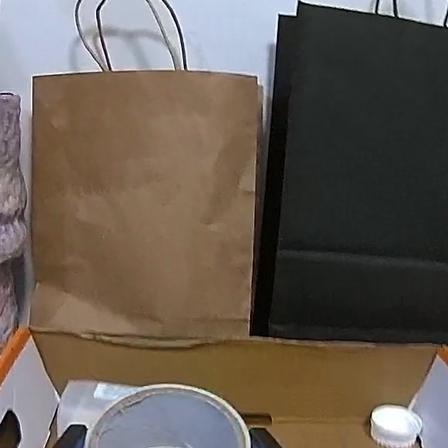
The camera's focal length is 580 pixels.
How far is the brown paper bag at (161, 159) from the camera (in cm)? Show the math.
Real span ≈ 20.5 cm
Edges: (32, 153), (255, 164)
Span in the image = √((255 − 32)² + (164 − 153)²) = 223 px
Depth = focal length × real span / span in the image = 580 × 20.5 / 223 = 53.3 cm
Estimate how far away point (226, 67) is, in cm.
51.8
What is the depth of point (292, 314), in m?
0.472
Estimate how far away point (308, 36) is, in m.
0.407
